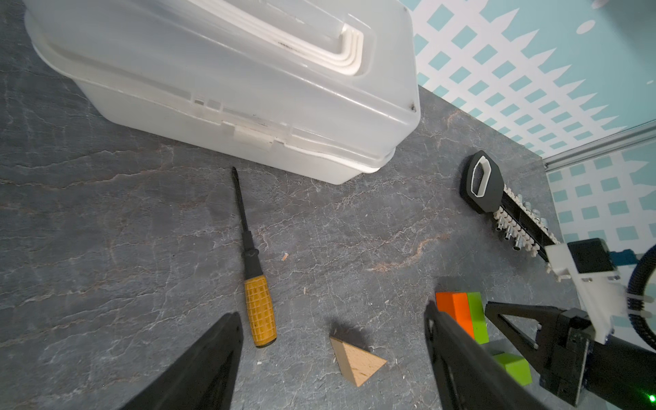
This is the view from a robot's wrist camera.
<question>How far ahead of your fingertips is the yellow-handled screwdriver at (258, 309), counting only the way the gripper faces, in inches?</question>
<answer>3.0in.</answer>
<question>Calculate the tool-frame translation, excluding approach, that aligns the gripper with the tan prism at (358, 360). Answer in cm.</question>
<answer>2.7cm to the right, 14.2cm down.</answer>
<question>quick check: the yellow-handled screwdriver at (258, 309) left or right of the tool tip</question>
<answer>Left.</answer>
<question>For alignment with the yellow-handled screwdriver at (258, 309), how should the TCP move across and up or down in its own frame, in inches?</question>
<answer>2.5in to the left, 3.3in down.</answer>
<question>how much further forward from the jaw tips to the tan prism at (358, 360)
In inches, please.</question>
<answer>2.7in.</answer>
